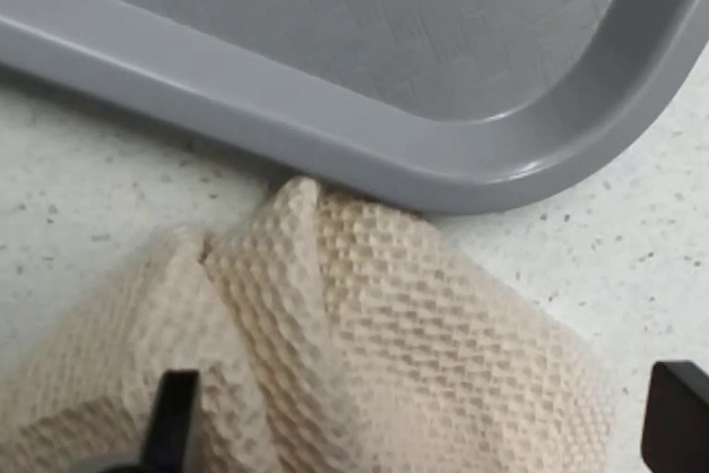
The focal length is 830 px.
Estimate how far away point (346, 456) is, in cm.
19.1
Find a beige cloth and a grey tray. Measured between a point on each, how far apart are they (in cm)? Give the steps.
Beige cloth: at (404, 396), depth ≈ 21.9 cm
Grey tray: at (439, 53), depth ≈ 21.0 cm
Offset across the image ≈ 8.9 cm
Depth offset = 21.9 - 21.0 = 0.9 cm
Distance = √(offset across the image² + depth offset²) = √(8.9² + 0.9²) = 8.9 cm
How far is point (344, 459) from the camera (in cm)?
19.1
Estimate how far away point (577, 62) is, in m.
0.215
